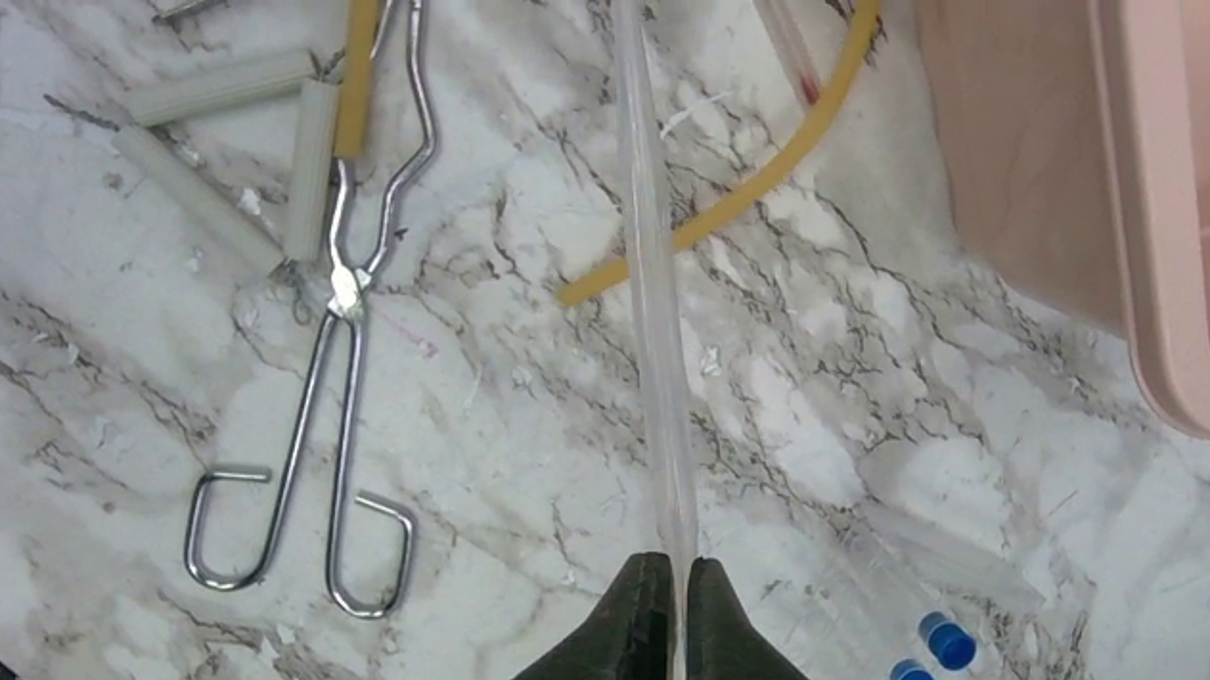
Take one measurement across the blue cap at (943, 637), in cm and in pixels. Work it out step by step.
Physical size: about 2.0 cm
Edge pixels: (923, 617), (969, 663)
Apparent size = sqrt((969 - 923)^2 + (663 - 617)^2) = 65 px
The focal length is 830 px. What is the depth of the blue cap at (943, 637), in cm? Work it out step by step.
Depth = focal length * physical size / apparent size = 830 * 2.0 / 65 = 25.5 cm
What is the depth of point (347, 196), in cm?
26.5
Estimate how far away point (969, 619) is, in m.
0.370
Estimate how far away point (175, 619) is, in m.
0.304
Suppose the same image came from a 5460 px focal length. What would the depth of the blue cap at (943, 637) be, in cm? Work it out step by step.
Depth = focal length * physical size / apparent size = 5460 * 2.0 / 65 = 168.0 cm
